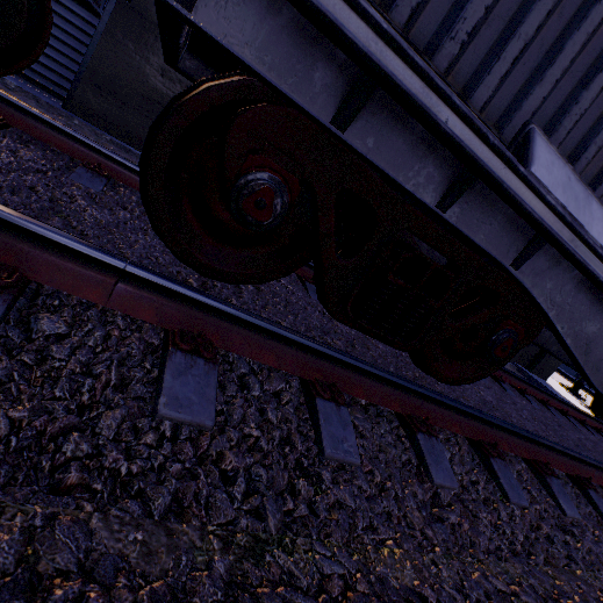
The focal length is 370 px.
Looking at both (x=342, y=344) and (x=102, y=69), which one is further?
(x=102, y=69)

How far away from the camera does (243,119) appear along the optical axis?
1444mm

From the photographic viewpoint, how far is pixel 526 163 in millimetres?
1784

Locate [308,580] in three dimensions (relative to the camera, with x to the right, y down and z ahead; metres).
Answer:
(0.02, 0.85, 1.21)

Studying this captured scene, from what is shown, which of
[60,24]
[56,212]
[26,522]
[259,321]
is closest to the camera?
[26,522]

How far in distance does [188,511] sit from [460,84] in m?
2.05

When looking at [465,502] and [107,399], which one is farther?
[465,502]

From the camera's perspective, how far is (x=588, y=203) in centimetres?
214

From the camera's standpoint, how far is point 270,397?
177cm

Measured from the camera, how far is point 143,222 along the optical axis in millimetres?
2735

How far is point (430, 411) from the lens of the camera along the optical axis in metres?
2.54

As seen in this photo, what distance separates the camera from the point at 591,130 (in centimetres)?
205

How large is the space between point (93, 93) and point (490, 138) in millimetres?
5513

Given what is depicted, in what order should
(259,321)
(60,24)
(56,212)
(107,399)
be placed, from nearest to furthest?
(107,399) < (259,321) < (56,212) < (60,24)

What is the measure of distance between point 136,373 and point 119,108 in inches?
207

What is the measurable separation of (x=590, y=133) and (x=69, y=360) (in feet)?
9.09

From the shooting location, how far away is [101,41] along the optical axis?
472cm

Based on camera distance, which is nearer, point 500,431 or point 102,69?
point 500,431

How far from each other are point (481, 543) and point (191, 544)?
157 cm

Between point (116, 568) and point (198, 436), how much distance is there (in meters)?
0.47

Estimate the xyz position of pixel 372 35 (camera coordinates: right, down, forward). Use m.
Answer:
(0.25, -0.95, 1.28)

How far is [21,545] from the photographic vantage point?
2.76 feet

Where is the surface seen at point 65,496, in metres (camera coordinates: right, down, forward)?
(-0.61, 0.50, 0.97)
